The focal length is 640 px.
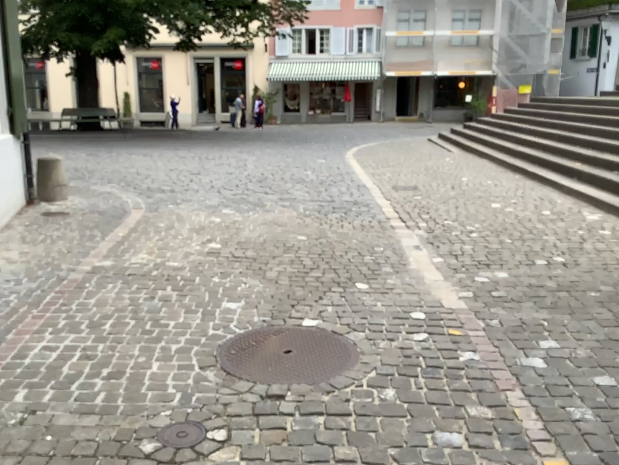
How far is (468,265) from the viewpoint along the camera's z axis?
4614mm

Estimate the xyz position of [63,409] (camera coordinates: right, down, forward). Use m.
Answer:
(-1.01, 0.73, 2.59)

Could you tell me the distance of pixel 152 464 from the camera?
2.26m

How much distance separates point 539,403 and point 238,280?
2.09 metres

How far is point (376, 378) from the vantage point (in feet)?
9.62

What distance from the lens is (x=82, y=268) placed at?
433cm

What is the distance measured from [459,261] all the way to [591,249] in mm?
1128

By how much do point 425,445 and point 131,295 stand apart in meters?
2.13

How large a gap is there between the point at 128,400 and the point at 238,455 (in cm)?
62

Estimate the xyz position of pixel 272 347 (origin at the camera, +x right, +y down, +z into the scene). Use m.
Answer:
(-0.19, 0.58, 3.21)

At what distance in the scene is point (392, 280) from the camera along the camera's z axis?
4275mm

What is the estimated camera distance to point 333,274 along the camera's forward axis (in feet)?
14.4

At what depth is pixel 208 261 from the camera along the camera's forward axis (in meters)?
4.57

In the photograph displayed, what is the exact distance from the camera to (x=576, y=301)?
3912 millimetres

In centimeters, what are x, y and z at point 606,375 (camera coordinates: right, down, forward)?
(133, 64, 298)

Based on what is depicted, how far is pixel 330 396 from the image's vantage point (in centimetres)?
277
